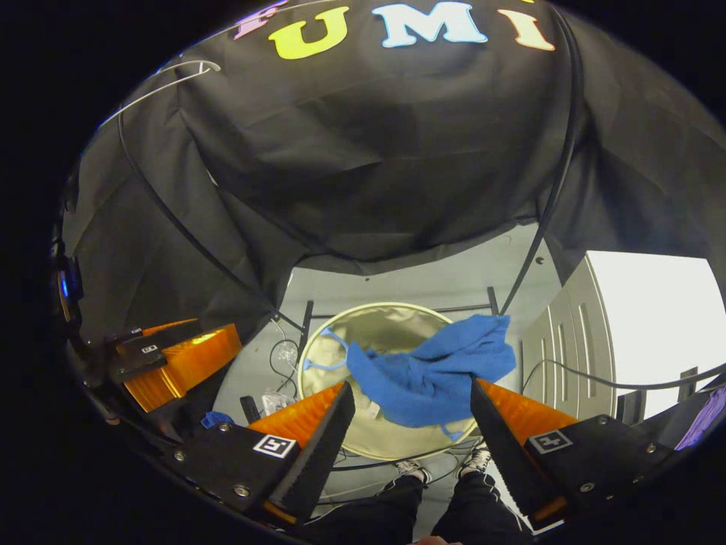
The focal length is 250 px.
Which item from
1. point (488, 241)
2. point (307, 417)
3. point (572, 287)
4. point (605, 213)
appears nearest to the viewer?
point (307, 417)

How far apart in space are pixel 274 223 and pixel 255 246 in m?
0.15

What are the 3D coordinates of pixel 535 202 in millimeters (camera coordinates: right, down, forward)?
(886, -436, 990)

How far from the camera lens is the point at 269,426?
9.3 cm

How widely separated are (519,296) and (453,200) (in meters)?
0.54

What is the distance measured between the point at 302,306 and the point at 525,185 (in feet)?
4.04

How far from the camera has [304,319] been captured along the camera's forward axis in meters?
1.02

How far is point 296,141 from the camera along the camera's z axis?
79.0 cm

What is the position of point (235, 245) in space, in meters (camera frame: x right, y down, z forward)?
(-0.589, -0.138, 0.996)

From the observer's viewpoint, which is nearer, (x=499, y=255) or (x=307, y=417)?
(x=307, y=417)

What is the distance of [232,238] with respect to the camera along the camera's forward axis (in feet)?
3.22

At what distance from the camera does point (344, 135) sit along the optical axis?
30.08 inches

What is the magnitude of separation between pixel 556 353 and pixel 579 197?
0.98 meters

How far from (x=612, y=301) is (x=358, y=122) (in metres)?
0.94

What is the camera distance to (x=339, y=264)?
46.83 inches

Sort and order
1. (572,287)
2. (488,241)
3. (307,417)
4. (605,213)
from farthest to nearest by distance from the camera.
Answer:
(488,241), (605,213), (572,287), (307,417)

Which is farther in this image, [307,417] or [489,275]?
[489,275]

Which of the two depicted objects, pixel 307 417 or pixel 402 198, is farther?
pixel 402 198

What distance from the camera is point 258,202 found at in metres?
1.02

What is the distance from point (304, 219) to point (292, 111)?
556 millimetres

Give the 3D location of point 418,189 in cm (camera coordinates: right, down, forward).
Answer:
(21.1, -37.9, 90.3)

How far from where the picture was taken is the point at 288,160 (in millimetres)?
854

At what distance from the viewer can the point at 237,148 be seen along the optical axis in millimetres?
801
